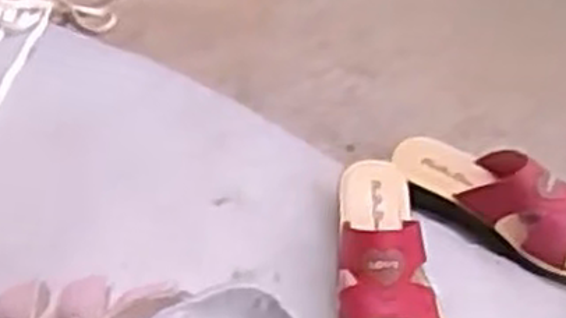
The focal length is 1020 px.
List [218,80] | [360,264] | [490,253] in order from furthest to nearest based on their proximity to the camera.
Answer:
[218,80] → [490,253] → [360,264]

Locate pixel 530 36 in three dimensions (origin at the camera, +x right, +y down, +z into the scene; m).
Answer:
(0.286, -0.141, 1.176)

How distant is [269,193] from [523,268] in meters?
0.246

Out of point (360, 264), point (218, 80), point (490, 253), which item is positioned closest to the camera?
point (360, 264)

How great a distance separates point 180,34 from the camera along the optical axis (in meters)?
1.165

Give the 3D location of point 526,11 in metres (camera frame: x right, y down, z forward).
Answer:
(0.288, -0.174, 1.208)

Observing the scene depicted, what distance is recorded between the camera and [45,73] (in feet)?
3.626

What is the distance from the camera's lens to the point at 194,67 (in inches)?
44.26

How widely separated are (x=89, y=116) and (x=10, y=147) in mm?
83

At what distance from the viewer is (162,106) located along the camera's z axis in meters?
1.063

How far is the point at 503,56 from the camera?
1.146 meters

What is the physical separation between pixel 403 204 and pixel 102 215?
28.2cm

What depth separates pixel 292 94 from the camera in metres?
1.079

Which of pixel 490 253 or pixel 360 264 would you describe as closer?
pixel 360 264

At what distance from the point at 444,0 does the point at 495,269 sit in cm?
41.7

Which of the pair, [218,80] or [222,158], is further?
[218,80]

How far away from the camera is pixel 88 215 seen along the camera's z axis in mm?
969

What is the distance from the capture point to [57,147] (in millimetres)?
1028

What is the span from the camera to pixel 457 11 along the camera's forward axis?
3.942 ft

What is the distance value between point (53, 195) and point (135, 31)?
260 mm

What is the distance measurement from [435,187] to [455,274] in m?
0.089

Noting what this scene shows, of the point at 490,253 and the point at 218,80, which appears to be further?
the point at 218,80

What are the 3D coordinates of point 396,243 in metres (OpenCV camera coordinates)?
(0.093, 0.069, 0.828)
